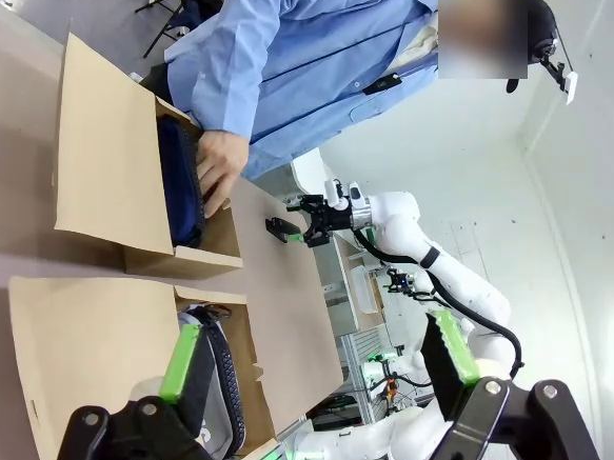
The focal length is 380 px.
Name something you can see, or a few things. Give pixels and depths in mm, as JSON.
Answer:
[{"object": "grey pouch", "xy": [228, 375], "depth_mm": 452}]

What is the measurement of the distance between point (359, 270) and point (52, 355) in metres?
2.018

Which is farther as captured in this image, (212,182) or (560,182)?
(560,182)

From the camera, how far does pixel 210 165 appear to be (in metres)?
0.569

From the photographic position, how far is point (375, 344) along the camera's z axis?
2142 millimetres

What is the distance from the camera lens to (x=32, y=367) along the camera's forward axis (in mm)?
238

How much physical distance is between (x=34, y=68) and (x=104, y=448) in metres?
0.498

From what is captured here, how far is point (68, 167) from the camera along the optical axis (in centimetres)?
29.7

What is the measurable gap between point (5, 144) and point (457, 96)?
3016 mm

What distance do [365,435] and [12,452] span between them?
0.920 m

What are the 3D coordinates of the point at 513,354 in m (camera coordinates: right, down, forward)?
(0.484, 0.290, 0.772)

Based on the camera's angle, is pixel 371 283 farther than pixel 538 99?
No

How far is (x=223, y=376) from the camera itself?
0.448 metres

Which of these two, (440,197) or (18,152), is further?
(440,197)

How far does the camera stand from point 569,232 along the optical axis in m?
2.759

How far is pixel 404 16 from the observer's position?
637 millimetres

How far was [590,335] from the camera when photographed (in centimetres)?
258.3

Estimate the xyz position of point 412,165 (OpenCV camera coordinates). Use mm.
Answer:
(1004, -610, 3515)
